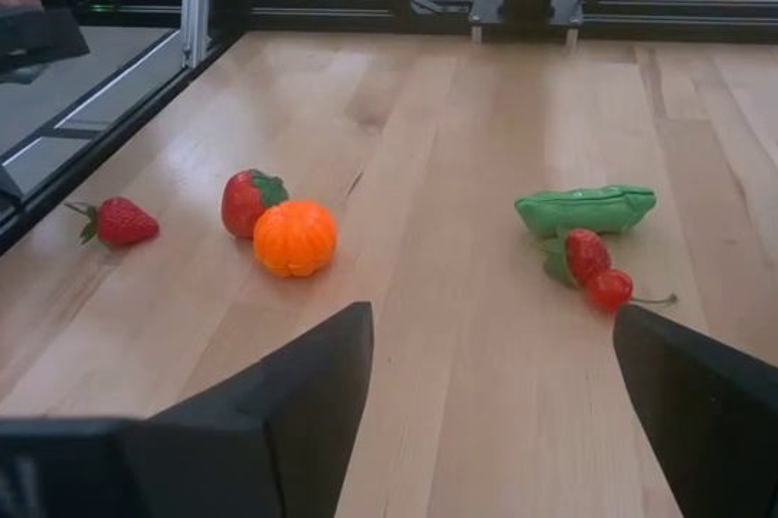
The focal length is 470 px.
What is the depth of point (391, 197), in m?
0.361
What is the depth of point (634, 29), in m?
0.536
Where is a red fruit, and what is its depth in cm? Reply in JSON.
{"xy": [254, 192], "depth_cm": 31.1}
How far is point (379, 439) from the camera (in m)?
0.232
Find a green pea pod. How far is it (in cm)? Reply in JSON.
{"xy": [607, 209], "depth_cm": 30.5}
